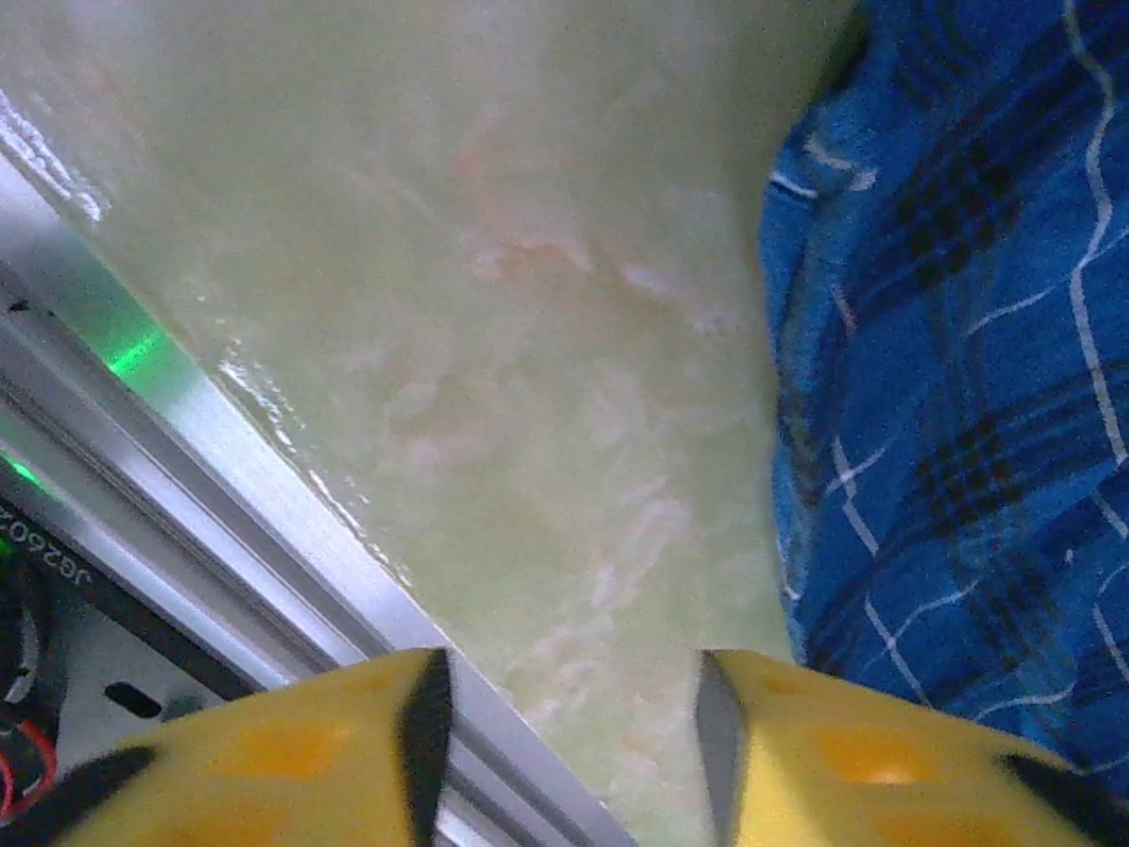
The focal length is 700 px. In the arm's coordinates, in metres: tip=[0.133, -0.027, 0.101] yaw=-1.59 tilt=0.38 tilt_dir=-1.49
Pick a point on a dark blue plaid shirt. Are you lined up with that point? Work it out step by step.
Dark blue plaid shirt: at (946, 246)
Where the gripper would land: (434, 381)
Error right in the image ≈ 0.142 m
Error up in the image ≈ 0.027 m
Image right, in the arm's axes = (cos(yaw), sin(yaw)) = (cos(-1.59), sin(-1.59)) = (-0.019, -1.000)
Image up, in the arm's axes = (-sin(yaw), cos(yaw)) = (1.000, -0.019)
Move = error right * image right + error up * image up = 0.142 * (-0.019, -1.000) + 0.027 * (1.000, -0.019) = (0.024, -0.143) m
Goal = tip + move = (0.133, -0.027) + (0.024, -0.143) = (0.157, -0.170) m
Length of the move = sqrt(0.024^2 + (-0.143)^2) = 0.145 m
Lined up (within 0.02 m)? 0.145 >= 0.02, so no
